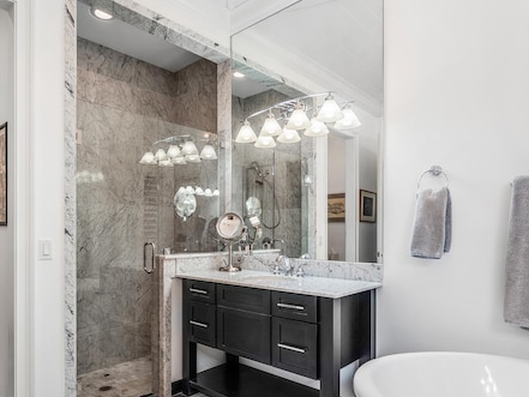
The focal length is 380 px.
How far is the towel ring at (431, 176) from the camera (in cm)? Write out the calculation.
Edge pixels: (416, 182), (448, 182)
Real span ≈ 17.5 cm
Span in the image = 448 - 416 = 32 px
Distance from the camera = focal length · real span / span in the image = 380 · 17.5 / 32 = 207.8 cm
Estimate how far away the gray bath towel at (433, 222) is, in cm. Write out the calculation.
Edge pixels: (438, 188), (429, 259)
Real span ≈ 37.2 cm
Span in the image = √((438 - 429)² + (259 - 188)²) = 72 px
Distance from the camera = focal length · real span / span in the image = 380 · 37.2 / 72 = 196.3 cm
